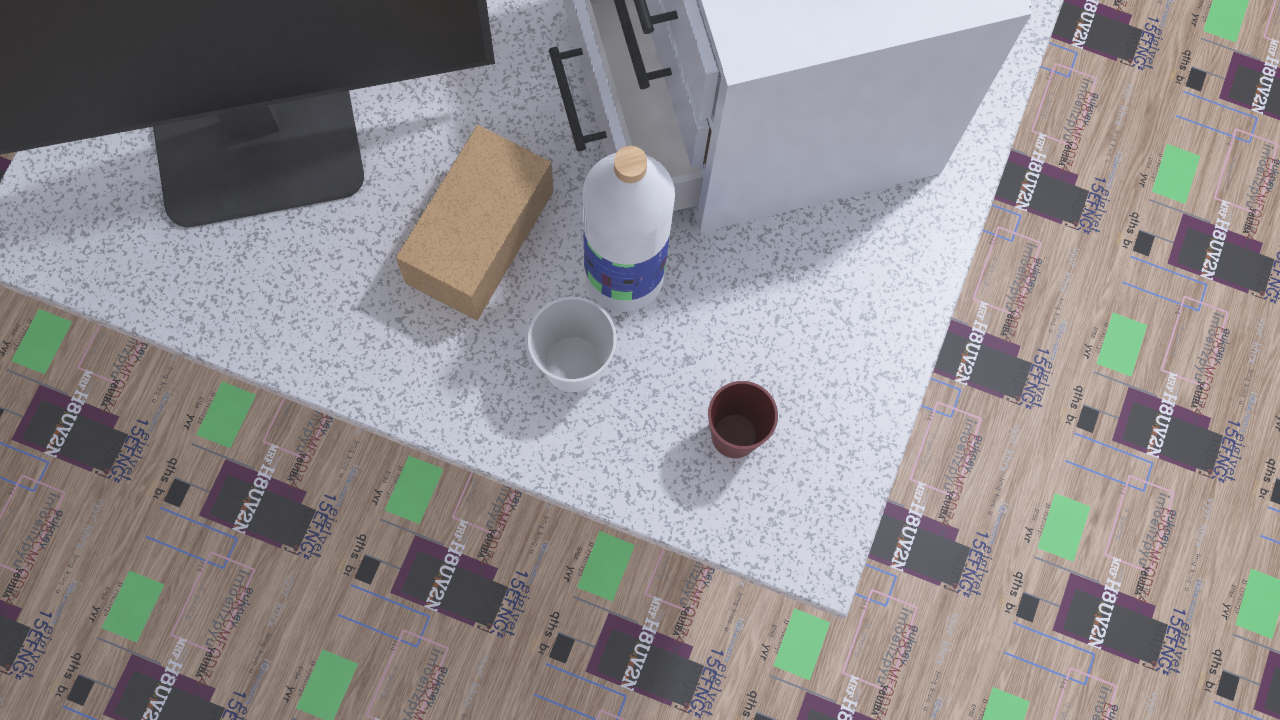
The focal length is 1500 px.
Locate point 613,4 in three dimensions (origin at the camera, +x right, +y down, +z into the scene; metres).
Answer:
(-0.030, -0.407, 1.722)

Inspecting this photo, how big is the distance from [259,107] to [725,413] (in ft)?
1.963

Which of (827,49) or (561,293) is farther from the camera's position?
(561,293)

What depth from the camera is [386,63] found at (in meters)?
1.562

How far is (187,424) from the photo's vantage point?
8.075 ft

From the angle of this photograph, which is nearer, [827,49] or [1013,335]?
[827,49]

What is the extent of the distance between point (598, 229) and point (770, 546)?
394 millimetres

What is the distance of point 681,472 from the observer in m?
1.595

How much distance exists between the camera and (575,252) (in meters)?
1.659

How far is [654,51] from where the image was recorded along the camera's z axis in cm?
170.7

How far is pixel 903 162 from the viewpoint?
5.344ft

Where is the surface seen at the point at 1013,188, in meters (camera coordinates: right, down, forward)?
(0.650, -0.299, 2.617)

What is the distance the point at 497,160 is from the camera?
1.594 m

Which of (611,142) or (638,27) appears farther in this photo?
(638,27)

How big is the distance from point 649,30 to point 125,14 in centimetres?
47.9

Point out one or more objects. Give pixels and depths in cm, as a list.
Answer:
- monitor (227,76): 151.7 cm
- cup (741,418): 160.9 cm

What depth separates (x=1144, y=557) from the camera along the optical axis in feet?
8.027

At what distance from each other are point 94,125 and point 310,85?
225 millimetres
